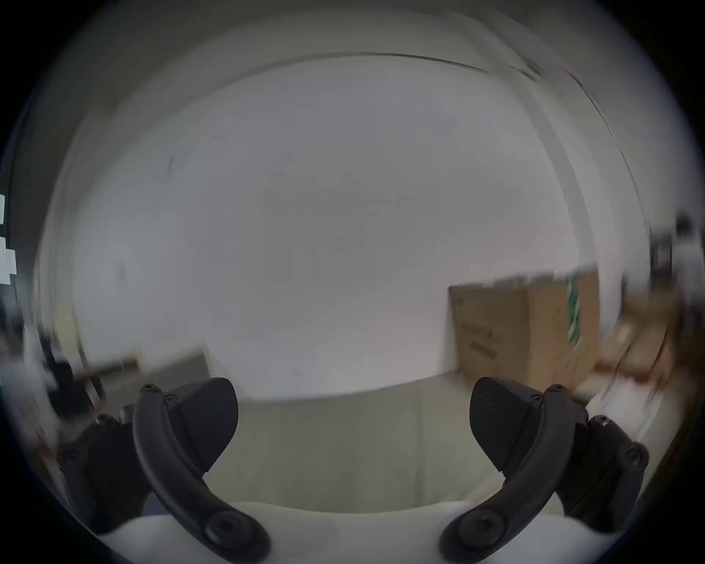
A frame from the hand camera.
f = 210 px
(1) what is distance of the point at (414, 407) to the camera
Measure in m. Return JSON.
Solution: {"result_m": 0.791}
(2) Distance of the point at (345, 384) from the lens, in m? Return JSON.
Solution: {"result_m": 1.079}
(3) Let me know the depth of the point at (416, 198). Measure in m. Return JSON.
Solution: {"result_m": 1.089}
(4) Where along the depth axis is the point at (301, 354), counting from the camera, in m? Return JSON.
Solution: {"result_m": 1.102}
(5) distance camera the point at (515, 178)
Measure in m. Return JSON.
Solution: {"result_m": 1.038}
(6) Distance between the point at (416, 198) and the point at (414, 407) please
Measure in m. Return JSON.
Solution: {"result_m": 1.076}
